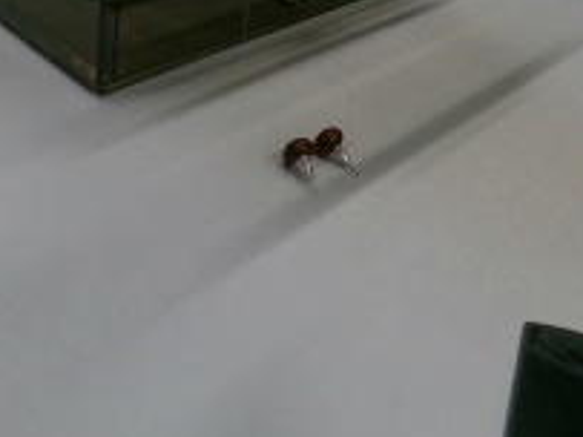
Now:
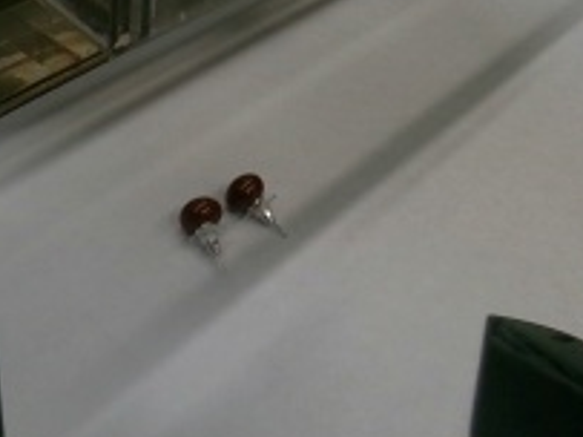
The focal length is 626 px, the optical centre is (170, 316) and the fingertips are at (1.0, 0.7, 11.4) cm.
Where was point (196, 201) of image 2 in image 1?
[296, 141]
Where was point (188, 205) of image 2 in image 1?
[290, 143]
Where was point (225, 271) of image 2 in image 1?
[317, 192]
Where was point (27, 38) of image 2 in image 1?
[168, 27]
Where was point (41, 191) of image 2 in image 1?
[173, 133]
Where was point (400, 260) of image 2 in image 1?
[444, 196]
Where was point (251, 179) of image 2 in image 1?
[333, 131]
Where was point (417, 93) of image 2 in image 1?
[446, 94]
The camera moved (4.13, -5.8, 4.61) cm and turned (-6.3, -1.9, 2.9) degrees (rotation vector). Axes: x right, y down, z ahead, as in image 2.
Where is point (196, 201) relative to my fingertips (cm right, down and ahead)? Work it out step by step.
Match in image 1: (296, 141)
Lens distortion: small
Corrected for the turn = (296, 141) rotated by (6.3, 1.9, -2.9) degrees = (312, 55)
Disparity in y = 55 - 201 = -146 px
Pixels from centre = 55 - 316 = -261 px
Depth = (focal length * move down - pixels from centre * move ahead) / disparity = (626 * (-5.8) - (-261) * 4.61) / (-146) = (-3630.8 - (-1203.21)) / (-146) = -2427.59 / (-146) = 16.6 cm
Right of the camera = (x - centre x) * depth / focal length = (196 - 170) * 16.6 / 626 = 0.7 cm
Down from the camera = (y - centre y) * depth / focal length = (201 - 316) * 16.6 / 626 = -3.0 cm
Offset = (right, down, depth) - fingertips = (0.7, -3.0, 16.6) - (1.0, 0.7, 11.4) = (-0.3, -3.7, 5.2) cm
If I closed now, would that point be between the fingertips? no
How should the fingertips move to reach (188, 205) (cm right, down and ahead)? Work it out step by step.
Match in image 1: (290, 143)
Lens distortion: small
Corrected for the turn = (290, 143) rotated by (6.3, 1.9, -2.9) degrees = (306, 58)
Disparity in y = 58 - 205 = -147 px
Pixels from centre = 58 - 316 = -258 px
Depth = (focal length * move down - pixels from centre * move ahead) / disparity = (626 * (-5.8) - (-258) * 4.61) / (-147) = (-3630.8 - (-1189.38)) / (-147) = -2441.42 / (-147) = 16.6 cm
Right of the camera = (x - centre x) * depth / focal length = (188 - 170) * 16.6 / 626 = 0.5 cm
Down from the camera = (y - centre y) * depth / focal length = (205 - 316) * 16.6 / 626 = -2.9 cm
Offset = (right, down, depth) - fingertips = (0.5, -2.9, 16.6) - (1.0, 0.7, 11.4) = (-0.5, -3.6, 5.2) cm
If I closed now, would that point be between the fingertips? no
